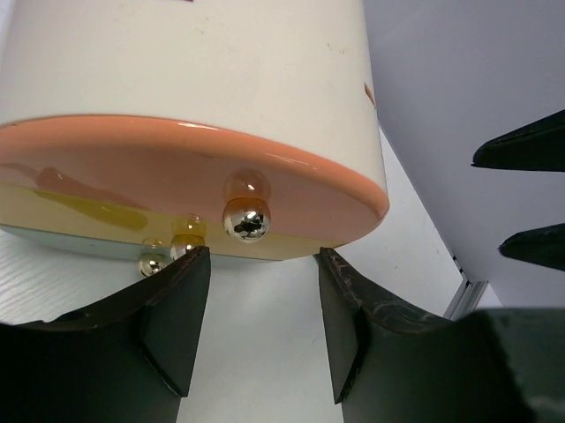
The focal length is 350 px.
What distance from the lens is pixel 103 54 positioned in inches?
4.66

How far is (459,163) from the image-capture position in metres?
0.607

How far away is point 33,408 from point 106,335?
14 mm

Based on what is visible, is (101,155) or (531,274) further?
(531,274)

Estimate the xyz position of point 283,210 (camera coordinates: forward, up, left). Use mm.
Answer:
(180, 2, -4)

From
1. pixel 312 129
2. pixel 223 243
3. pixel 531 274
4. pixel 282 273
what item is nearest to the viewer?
pixel 312 129

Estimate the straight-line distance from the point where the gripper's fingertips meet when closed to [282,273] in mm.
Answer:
276

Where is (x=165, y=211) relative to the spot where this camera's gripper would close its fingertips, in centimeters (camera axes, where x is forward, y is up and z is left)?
(3.1, 1.8, 5.2)

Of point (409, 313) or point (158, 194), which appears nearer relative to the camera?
point (409, 313)

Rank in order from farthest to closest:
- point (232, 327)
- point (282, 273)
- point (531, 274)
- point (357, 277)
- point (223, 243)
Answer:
point (531, 274), point (282, 273), point (232, 327), point (223, 243), point (357, 277)

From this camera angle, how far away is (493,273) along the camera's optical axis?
66.8 cm

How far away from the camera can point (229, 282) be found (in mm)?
380

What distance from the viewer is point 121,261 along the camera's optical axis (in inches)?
12.68

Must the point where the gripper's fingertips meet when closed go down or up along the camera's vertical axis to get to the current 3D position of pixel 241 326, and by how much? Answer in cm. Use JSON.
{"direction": "down", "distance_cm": 10.4}

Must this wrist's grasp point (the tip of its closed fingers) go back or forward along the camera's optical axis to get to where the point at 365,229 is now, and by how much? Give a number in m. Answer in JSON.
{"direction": "forward", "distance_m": 0.070}

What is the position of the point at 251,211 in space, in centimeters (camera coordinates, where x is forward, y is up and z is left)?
(15.9, 0.2, 1.1)

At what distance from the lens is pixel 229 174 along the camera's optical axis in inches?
5.42

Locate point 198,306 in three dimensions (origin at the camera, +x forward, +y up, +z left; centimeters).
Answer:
(12.7, -3.4, 2.9)

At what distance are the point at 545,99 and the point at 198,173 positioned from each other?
56.3 centimetres

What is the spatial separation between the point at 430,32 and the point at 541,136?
19.33 inches

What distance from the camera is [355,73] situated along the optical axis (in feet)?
0.579

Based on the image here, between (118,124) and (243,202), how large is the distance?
0.065m

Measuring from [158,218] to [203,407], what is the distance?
0.767 ft

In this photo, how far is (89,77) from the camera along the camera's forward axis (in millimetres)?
115

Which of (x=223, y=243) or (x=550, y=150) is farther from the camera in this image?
(x=223, y=243)

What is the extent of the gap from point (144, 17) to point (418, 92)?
0.571 m

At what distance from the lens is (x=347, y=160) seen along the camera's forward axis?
0.149 m
